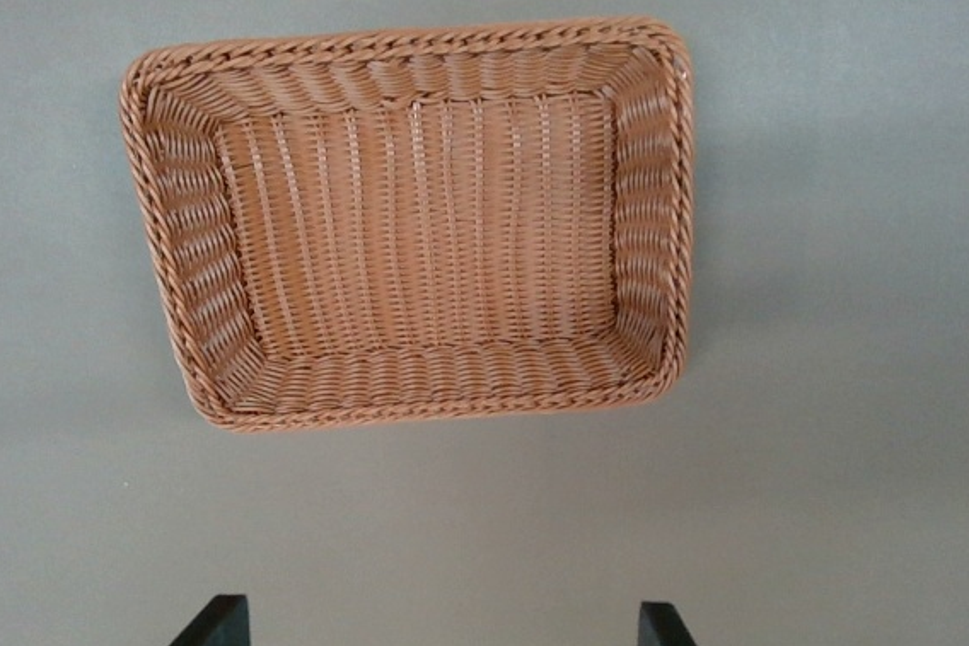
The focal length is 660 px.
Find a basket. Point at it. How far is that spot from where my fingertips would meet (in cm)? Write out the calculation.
Where the fingertips would meet: at (445, 637), depth ≈ 16.4 cm
Basket: at (406, 225), depth ≈ 47.2 cm
Ahead = object depth - fingertip depth = 47.2 - 16.4 = 30.8 cm
Right of the fingertips ≈ -4.7 cm
Down from the fingertips ≈ -17.8 cm
Straight-line distance = sqrt(ahead^2 + right^2 + down^2) = sqrt(30.8^2 + (-4.7)^2 + (-17.8)^2) = 35.9 cm
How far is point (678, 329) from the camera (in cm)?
44.8
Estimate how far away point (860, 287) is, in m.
0.51
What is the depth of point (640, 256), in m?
0.46
